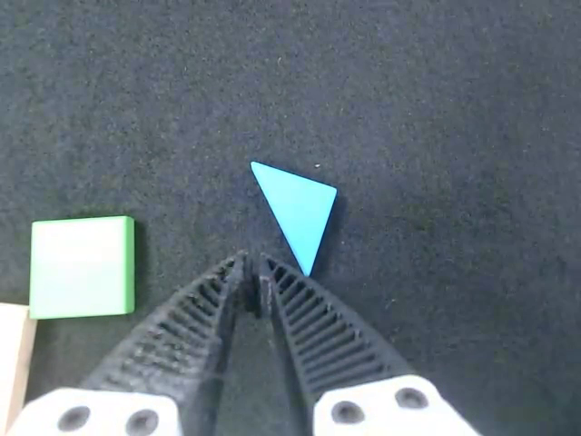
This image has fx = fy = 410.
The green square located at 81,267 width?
3.7 cm

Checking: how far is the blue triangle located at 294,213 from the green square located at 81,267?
8.0 cm

